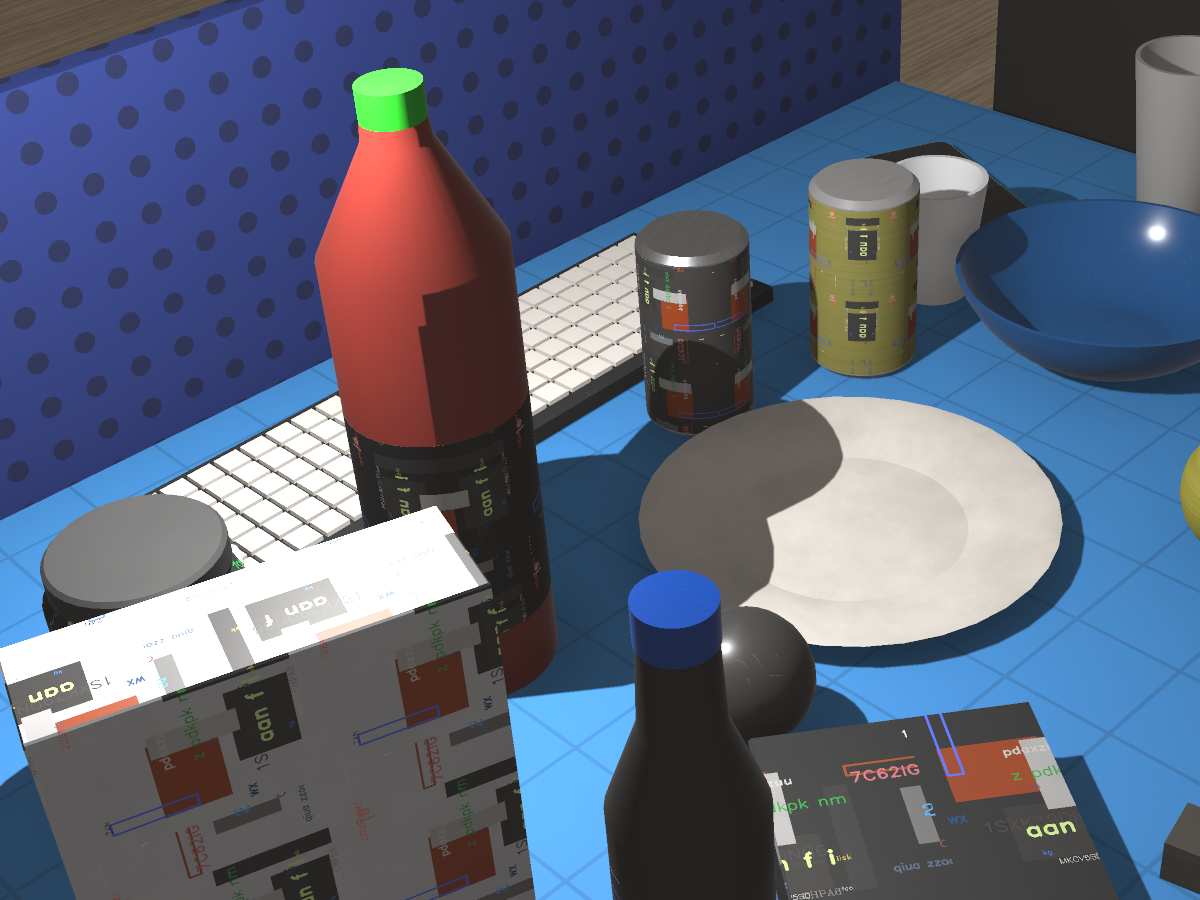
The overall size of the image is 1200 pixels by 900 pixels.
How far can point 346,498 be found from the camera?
3.312 feet

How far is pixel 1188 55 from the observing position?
48.31 inches

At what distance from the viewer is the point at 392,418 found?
78.9 centimetres

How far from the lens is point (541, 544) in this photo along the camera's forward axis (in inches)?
34.14

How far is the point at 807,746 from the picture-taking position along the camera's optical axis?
795 mm

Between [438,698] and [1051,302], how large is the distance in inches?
24.72

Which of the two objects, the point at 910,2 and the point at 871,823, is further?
the point at 910,2

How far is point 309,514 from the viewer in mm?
997

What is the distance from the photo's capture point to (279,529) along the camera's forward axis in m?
0.988

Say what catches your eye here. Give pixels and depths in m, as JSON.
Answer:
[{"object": "can", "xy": [863, 266], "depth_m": 1.054}, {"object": "bottle", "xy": [685, 761], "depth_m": 0.591}]

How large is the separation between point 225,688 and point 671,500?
1.346ft

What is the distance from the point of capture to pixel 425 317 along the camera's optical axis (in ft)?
2.488

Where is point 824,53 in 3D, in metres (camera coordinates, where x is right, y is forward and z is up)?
(0.179, 1.410, 0.316)

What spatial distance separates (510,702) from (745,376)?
0.273 m

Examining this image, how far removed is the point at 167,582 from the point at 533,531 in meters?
0.186

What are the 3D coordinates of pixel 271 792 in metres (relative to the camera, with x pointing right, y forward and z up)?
(-0.121, 0.654, -0.127)

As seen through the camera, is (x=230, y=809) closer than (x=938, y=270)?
Yes
